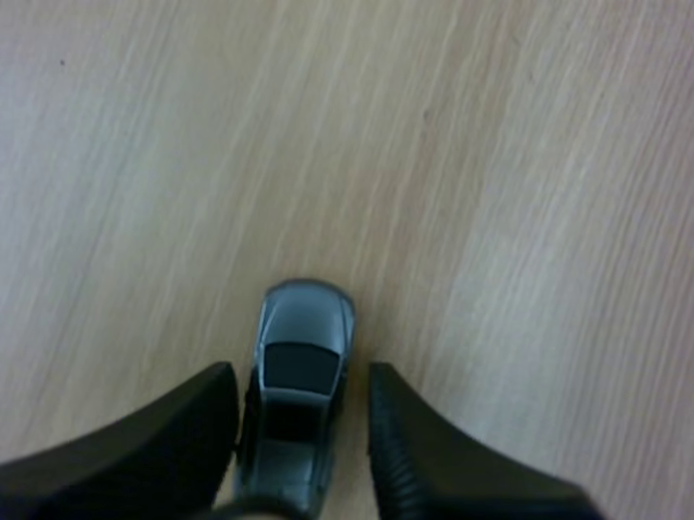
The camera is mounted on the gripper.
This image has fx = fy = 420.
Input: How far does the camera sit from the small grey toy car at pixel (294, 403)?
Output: 11.0 centimetres
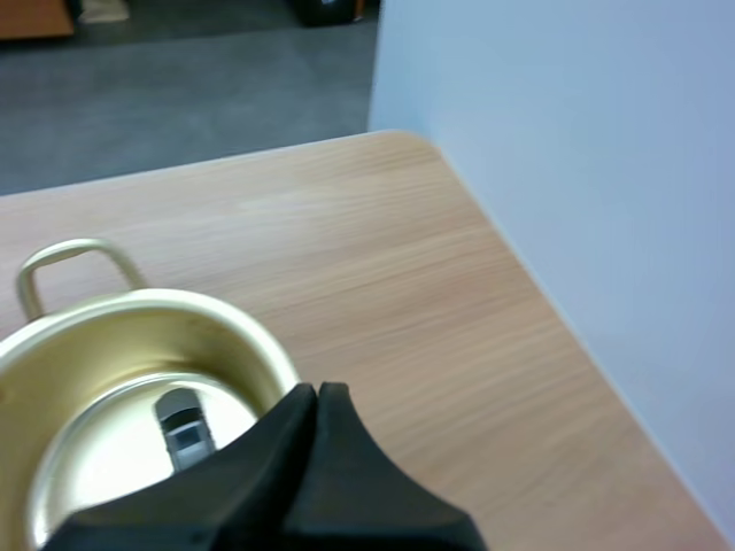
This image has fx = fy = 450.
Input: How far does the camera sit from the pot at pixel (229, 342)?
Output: 26.3 centimetres
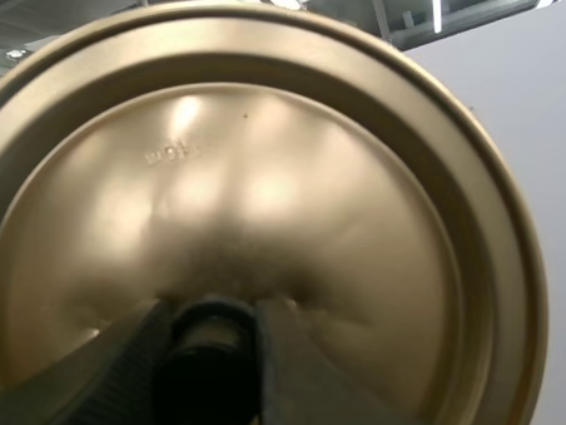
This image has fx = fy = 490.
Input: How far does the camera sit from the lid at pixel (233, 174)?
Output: 14.2 centimetres
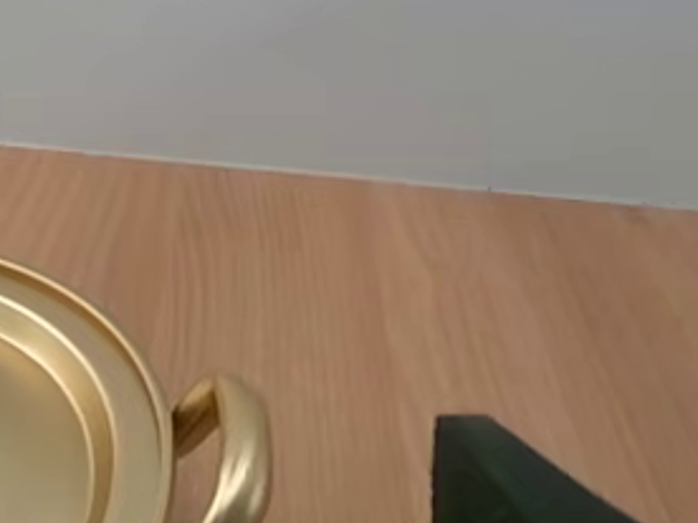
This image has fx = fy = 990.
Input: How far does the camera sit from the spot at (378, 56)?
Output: 46.7 centimetres
